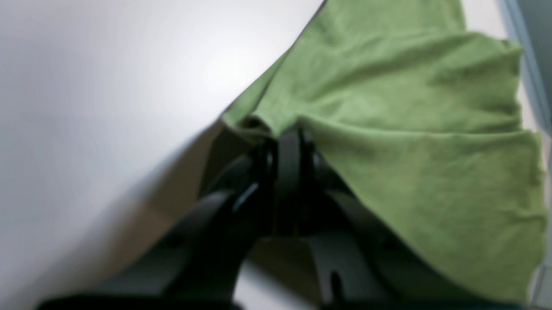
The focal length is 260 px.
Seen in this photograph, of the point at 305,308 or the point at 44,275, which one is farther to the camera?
the point at 305,308

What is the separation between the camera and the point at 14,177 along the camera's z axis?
13.1 centimetres

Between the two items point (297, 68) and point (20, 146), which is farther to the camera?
point (297, 68)

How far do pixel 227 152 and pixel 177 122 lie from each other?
3.7 cm

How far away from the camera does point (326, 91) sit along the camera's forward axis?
21.2 cm

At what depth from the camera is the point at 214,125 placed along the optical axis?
0.18 meters

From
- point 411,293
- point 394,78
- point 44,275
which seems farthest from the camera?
point 394,78

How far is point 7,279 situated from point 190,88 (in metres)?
0.14

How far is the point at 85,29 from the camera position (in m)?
0.15

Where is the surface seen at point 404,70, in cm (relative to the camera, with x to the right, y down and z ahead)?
(12.8, -8.4, 25.8)

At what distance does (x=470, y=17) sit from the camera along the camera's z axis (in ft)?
1.32

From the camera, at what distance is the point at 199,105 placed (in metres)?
0.18

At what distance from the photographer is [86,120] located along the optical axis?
148 millimetres

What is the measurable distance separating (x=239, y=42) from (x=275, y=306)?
20.2 cm

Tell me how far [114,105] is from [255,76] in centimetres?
9.6

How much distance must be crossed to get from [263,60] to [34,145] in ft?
0.49

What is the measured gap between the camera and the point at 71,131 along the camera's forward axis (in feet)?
0.47

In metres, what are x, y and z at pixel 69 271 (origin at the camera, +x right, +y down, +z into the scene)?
(-0.110, 0.062, 0.138)

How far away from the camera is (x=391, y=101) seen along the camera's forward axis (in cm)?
24.6

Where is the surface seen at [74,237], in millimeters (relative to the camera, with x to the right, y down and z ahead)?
(-108, 45, 140)

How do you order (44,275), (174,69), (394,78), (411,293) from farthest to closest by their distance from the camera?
(394,78) → (174,69) → (44,275) → (411,293)

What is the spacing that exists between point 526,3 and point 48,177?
0.79m

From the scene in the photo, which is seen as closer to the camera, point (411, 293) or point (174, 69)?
point (411, 293)
